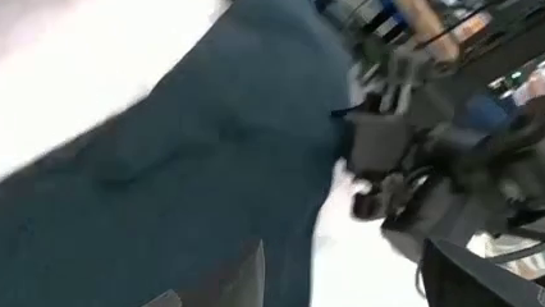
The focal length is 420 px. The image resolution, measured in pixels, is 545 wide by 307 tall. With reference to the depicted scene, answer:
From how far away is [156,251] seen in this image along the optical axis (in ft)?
0.94

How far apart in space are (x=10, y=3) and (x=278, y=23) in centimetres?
27.2

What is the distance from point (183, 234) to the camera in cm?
30.8

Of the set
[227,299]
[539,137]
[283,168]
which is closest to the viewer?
[227,299]

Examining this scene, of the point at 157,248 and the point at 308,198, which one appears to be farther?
the point at 308,198

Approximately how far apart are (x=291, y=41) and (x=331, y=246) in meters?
0.25

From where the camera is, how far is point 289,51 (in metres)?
0.50

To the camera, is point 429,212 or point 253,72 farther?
point 253,72

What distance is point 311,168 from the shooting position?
433 millimetres

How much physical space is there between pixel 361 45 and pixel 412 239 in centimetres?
251.6

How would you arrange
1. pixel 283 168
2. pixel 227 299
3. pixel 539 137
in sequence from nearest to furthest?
pixel 227 299
pixel 539 137
pixel 283 168

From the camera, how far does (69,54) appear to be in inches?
14.09

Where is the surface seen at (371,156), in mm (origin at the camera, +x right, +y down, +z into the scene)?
(92, 3, 380)

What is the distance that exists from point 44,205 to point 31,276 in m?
0.05

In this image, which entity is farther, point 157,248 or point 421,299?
point 421,299

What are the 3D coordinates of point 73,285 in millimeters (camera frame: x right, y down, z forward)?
(-113, 76, 240)

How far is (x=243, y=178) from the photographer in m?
0.37

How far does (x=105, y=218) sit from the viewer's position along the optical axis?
27.6 centimetres

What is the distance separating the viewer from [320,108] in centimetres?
48.9

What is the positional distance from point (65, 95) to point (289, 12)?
29.6 centimetres

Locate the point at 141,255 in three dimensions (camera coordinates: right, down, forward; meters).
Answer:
(-0.087, 0.068, 0.278)

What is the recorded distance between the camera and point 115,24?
0.42 metres

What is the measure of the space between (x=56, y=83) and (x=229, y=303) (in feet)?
1.03
